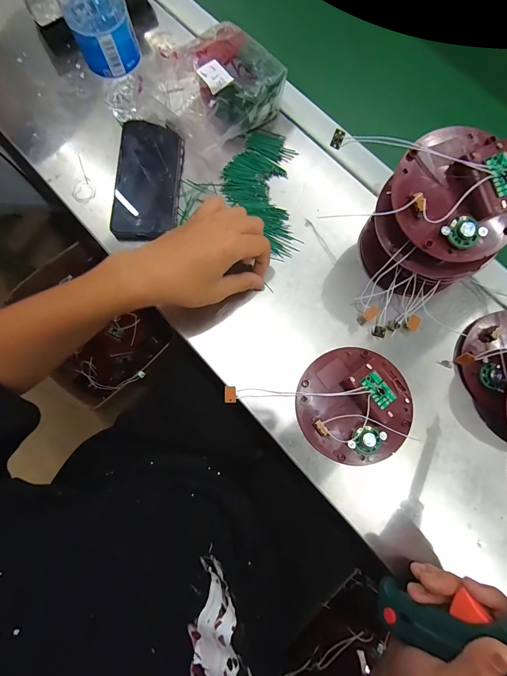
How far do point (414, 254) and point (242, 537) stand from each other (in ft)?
1.253

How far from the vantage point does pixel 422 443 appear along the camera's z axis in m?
0.397

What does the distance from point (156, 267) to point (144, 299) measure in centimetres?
3.5

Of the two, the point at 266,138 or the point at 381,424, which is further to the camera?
the point at 266,138

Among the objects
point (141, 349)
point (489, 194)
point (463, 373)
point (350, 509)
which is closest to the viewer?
point (489, 194)

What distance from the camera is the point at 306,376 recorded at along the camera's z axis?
0.339 m

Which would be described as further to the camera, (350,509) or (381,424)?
(350,509)

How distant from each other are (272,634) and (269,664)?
0.033 metres

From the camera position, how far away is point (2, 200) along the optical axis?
63.8 centimetres

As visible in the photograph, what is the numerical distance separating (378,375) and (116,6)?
458mm

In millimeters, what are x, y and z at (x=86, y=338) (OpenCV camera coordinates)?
(-178, 0, 328)

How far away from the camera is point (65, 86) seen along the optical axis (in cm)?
43.4

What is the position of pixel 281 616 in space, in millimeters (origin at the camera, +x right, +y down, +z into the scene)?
(43, 431, 474)

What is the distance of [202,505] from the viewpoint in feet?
1.242

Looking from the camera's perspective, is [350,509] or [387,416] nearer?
[387,416]

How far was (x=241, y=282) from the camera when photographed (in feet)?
1.119

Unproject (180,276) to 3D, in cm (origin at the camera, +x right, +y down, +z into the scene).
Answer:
(-6.6, -5.7, 28.1)

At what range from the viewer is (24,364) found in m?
0.314

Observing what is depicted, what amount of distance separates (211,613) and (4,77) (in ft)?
2.734

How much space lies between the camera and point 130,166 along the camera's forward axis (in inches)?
16.05

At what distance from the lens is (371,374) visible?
31.9 cm

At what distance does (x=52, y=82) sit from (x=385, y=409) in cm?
61.4

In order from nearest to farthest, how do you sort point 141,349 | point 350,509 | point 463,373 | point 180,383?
point 463,373 < point 350,509 < point 180,383 < point 141,349
